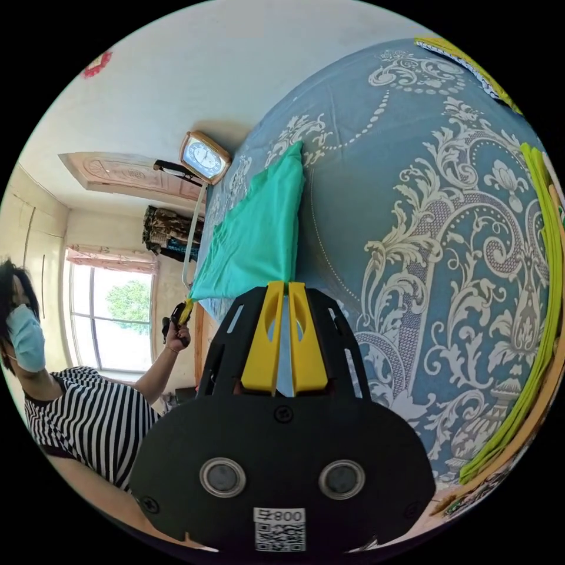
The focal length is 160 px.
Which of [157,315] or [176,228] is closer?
[176,228]

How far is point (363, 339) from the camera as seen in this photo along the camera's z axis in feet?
0.59

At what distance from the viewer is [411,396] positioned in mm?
119

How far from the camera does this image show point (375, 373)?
0.16 meters

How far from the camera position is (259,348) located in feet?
0.24

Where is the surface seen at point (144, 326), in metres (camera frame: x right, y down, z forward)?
(-3.096, 0.864, 2.818)

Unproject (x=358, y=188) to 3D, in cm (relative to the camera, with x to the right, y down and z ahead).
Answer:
(11.2, -15.0, 20.6)

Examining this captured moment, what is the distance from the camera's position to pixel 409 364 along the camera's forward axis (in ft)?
0.43

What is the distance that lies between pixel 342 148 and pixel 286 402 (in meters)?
0.37

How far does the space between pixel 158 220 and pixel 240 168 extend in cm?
215.2

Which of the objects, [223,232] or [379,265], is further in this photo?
[223,232]

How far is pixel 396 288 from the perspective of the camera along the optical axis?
0.518ft

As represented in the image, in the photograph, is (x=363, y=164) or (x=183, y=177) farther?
(x=183, y=177)

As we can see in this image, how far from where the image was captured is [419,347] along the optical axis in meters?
0.13

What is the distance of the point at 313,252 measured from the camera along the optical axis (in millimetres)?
267

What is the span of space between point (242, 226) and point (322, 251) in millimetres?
328

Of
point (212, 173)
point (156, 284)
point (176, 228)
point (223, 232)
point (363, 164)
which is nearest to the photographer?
point (363, 164)

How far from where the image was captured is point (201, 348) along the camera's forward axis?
3486 mm

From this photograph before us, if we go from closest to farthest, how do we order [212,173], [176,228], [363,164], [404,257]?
[404,257] → [363,164] → [212,173] → [176,228]

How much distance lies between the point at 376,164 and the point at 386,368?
27.3 cm

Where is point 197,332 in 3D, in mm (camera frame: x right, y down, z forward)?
(-1981, 1026, 3397)

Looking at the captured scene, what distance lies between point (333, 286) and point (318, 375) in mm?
179

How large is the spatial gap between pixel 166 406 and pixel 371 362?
4.68 metres
